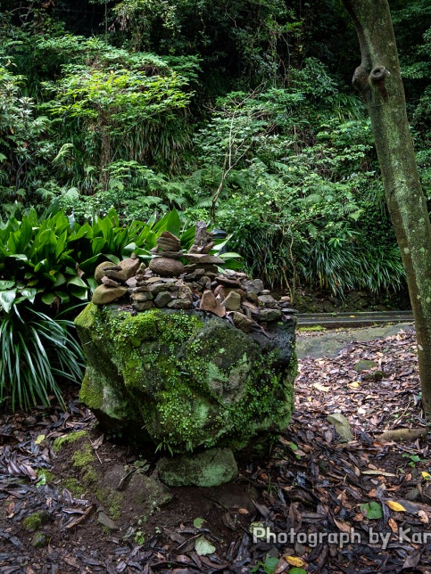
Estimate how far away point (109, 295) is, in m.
2.55
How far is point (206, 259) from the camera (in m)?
2.66
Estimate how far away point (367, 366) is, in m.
4.21
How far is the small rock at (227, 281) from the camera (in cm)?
257.6
